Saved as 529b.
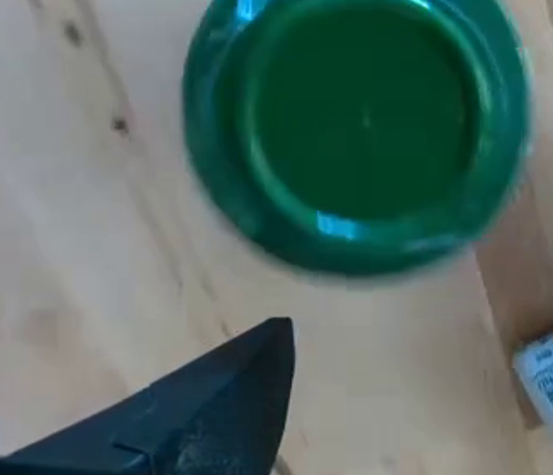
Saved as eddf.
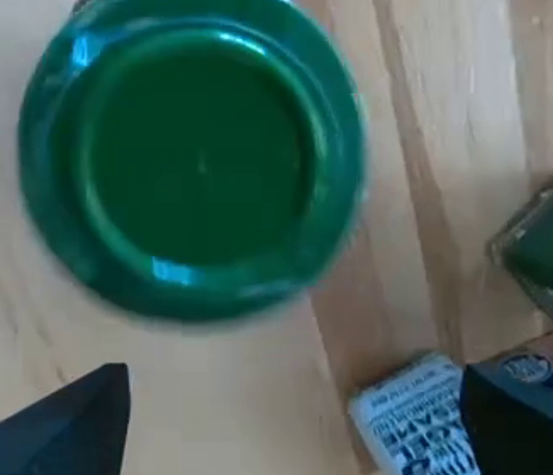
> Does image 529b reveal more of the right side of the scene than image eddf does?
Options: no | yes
no
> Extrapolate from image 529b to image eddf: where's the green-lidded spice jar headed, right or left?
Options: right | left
left
